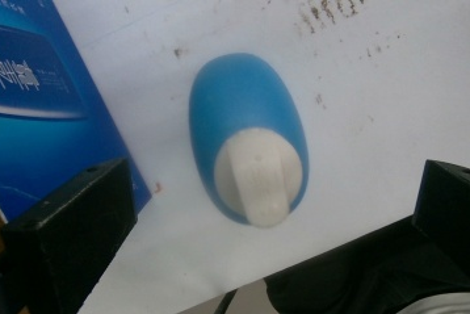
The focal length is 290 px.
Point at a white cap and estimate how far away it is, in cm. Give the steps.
Position in the image: (257, 167)
Edges: (220, 149), (293, 198)
Span in the image = √((293 - 220)² + (198 - 149)²) = 88 px
Real span ≈ 3.2 cm
Depth = focal length × real span / span in the image = 290 × 3.2 / 88 = 10.5 cm
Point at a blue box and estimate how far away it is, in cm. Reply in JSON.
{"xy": [43, 134], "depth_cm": 17.2}
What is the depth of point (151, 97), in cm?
27.7
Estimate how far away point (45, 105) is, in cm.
18.3
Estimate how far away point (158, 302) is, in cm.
32.8
